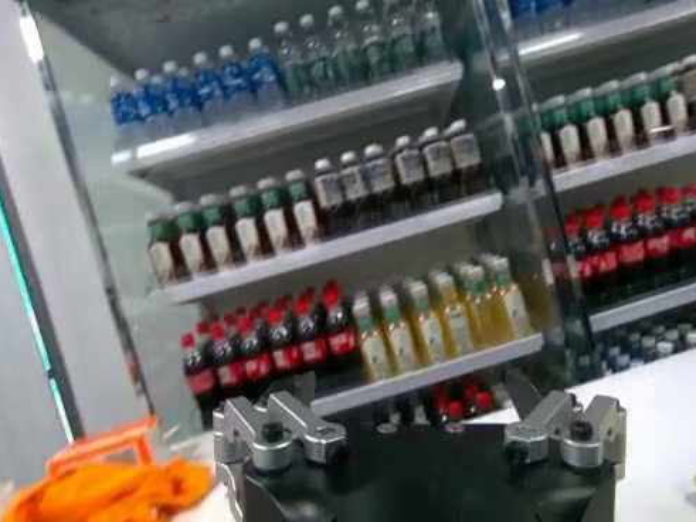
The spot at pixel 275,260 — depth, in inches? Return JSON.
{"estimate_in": 43.3}
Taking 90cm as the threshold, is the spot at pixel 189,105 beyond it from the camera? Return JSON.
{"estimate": true}
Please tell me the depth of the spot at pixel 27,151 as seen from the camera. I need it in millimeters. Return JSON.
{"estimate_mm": 1686}
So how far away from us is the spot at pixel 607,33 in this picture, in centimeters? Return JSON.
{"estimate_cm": 110.4}
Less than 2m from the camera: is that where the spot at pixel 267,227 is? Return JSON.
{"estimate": true}
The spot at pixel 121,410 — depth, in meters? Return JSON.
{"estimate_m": 1.677}
